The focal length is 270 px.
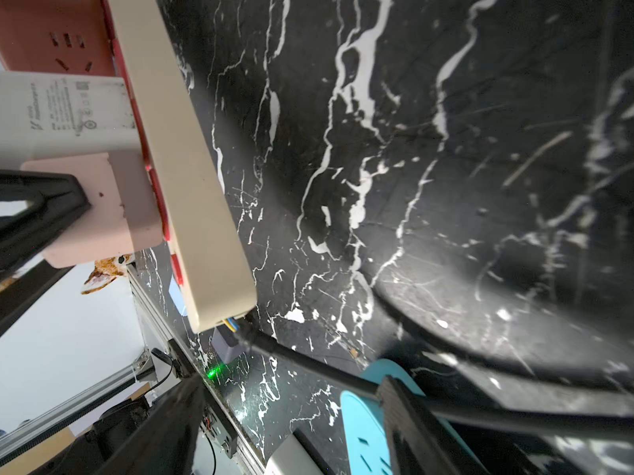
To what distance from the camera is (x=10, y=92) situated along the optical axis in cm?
10.3

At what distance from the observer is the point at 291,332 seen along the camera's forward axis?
8.19 inches

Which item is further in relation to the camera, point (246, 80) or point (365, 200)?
point (246, 80)

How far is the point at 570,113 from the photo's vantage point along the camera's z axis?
0.287 ft

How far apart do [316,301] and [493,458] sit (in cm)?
11.2

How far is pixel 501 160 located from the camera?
100 mm

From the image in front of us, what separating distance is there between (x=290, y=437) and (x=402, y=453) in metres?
0.204

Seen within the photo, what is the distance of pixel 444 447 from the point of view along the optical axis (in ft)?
0.219

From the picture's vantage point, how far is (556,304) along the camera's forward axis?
102 millimetres

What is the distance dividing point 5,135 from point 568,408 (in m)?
0.242

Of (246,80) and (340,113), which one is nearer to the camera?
(340,113)

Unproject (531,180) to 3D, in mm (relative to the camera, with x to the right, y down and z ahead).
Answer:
(72, -18, 97)

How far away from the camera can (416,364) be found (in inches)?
5.67

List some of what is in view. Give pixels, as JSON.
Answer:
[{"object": "black cable", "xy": [313, 365]}]

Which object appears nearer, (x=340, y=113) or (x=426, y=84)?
(x=426, y=84)

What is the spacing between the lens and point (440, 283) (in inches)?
4.92

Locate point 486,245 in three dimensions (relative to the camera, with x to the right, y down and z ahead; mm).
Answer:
(65, 3, 110)

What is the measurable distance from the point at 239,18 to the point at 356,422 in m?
0.215
